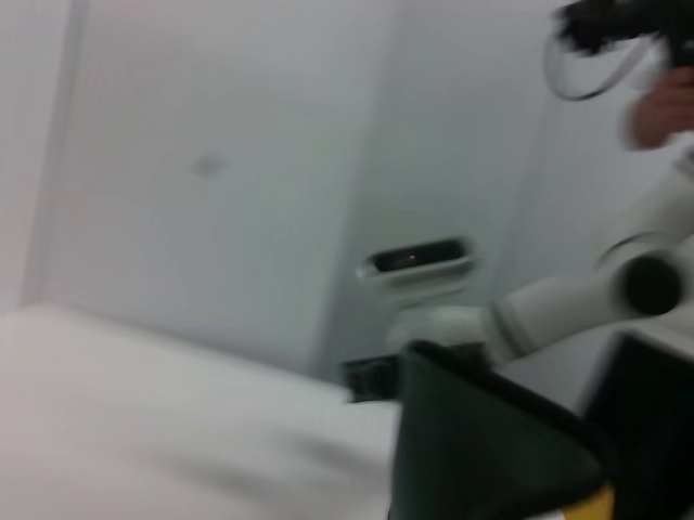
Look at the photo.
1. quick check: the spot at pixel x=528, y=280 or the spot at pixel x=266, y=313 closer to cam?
The spot at pixel x=266, y=313 is in front.
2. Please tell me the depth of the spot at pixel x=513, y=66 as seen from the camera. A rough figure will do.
Somewhere near 45 inches.
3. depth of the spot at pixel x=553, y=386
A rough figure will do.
Depth: 49 inches.
